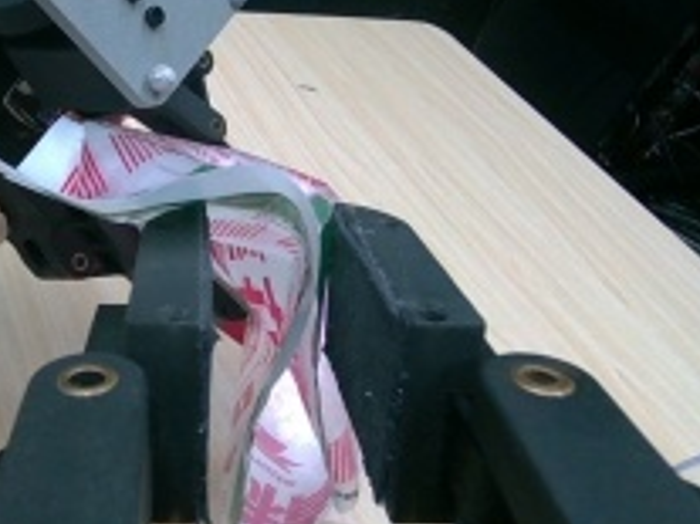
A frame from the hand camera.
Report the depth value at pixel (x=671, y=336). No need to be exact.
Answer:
49 centimetres
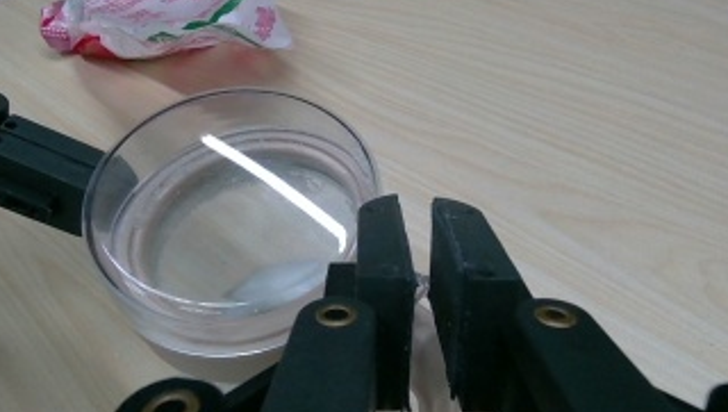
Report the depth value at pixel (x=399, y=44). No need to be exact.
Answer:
36 centimetres
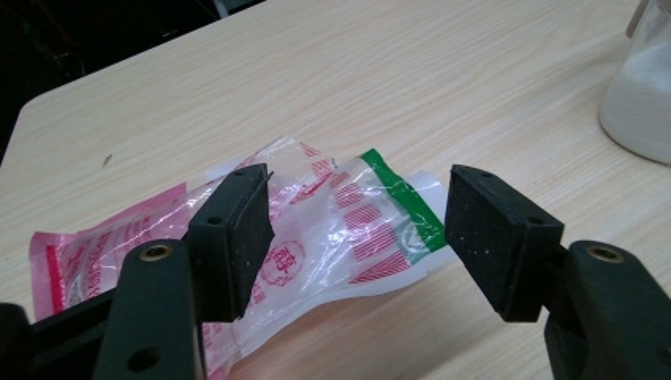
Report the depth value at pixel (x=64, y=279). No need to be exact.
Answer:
19 centimetres
